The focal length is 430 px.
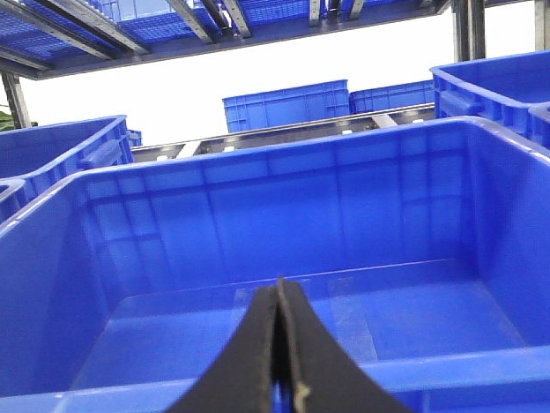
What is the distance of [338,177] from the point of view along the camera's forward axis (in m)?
0.447

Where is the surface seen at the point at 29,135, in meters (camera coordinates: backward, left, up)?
(-0.767, 0.433, 0.125)

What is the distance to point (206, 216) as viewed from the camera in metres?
0.469

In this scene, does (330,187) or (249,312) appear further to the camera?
(330,187)

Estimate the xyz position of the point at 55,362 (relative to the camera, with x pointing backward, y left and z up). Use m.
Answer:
(-0.379, 0.190, -0.134)

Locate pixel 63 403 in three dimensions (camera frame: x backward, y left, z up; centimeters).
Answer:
(-16.7, 8.0, -7.5)

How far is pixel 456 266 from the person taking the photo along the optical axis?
46.7 centimetres

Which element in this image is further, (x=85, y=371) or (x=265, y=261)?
(x=265, y=261)

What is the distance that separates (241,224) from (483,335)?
0.253m

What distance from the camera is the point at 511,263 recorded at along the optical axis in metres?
0.371

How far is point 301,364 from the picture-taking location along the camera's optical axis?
0.253 ft

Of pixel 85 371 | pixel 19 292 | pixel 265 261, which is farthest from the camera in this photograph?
pixel 265 261

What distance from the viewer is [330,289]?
0.469 metres

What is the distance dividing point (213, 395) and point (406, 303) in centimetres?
39.5

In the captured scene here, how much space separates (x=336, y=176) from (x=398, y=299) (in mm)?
138

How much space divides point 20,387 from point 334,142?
0.338 m

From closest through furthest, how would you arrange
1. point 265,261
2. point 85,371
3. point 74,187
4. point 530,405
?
point 530,405, point 85,371, point 74,187, point 265,261

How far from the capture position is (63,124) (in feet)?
2.508

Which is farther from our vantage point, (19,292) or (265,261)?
(265,261)

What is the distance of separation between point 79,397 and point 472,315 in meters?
0.348

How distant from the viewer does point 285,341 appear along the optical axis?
0.092 meters

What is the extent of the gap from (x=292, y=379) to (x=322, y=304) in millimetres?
383

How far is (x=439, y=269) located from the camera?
1.539 feet
